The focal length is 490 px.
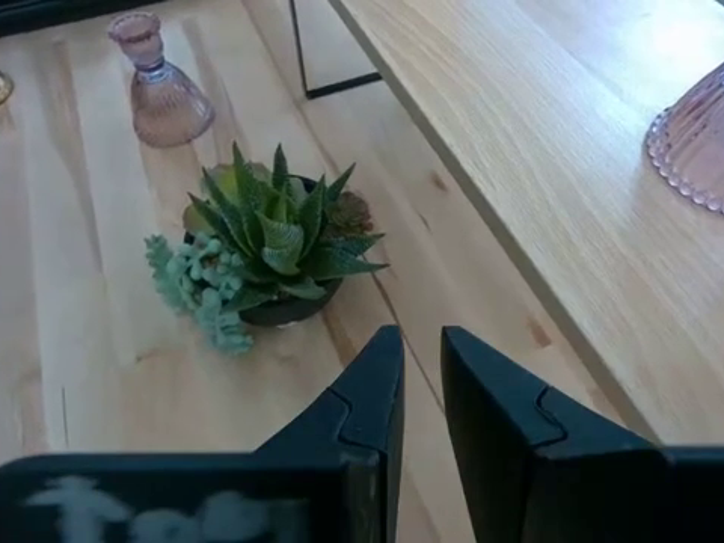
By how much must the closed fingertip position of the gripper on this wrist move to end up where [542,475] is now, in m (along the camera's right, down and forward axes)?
(0.005, 0.006, -0.053)

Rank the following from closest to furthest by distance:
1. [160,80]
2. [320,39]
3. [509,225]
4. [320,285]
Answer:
[509,225]
[320,285]
[160,80]
[320,39]

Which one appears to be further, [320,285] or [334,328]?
[334,328]

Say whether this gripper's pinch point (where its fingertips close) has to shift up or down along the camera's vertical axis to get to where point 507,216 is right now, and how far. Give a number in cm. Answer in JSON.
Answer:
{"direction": "up", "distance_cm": 3.9}

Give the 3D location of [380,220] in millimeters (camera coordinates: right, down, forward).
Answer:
(15, -39, 374)

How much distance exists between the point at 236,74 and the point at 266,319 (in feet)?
0.962

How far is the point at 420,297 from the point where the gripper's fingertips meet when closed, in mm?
230

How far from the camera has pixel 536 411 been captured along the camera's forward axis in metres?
0.066

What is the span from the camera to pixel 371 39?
25.5cm

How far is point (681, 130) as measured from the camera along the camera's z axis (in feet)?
0.633

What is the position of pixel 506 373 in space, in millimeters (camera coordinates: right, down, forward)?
(24, 17, 79)

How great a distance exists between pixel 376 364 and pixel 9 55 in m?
0.606

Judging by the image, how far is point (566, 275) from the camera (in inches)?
6.87

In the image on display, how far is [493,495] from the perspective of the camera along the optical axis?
0.239 feet

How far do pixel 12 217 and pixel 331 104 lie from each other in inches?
10.79

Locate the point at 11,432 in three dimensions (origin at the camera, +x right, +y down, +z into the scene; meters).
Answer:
(-0.210, 0.096, 0.302)

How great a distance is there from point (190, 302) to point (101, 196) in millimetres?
163

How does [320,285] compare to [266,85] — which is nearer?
[320,285]

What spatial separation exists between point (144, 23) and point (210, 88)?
101 mm

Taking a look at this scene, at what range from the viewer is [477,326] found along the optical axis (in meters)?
0.324

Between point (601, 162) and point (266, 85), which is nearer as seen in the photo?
point (601, 162)

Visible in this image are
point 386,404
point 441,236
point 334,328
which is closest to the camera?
point 386,404

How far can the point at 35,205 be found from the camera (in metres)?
0.397

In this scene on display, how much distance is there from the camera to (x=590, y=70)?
237 mm

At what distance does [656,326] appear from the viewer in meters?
0.162

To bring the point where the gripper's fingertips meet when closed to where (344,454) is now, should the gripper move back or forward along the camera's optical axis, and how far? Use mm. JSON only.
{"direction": "back", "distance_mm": 52}

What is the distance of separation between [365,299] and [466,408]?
25.5 centimetres
